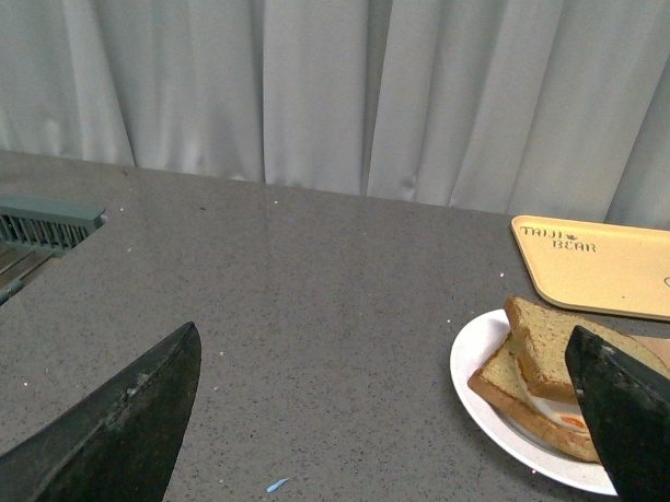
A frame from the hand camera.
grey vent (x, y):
(38,226)
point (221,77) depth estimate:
69.6 cm
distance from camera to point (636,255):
63.9 cm
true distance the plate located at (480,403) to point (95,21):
76.7 cm
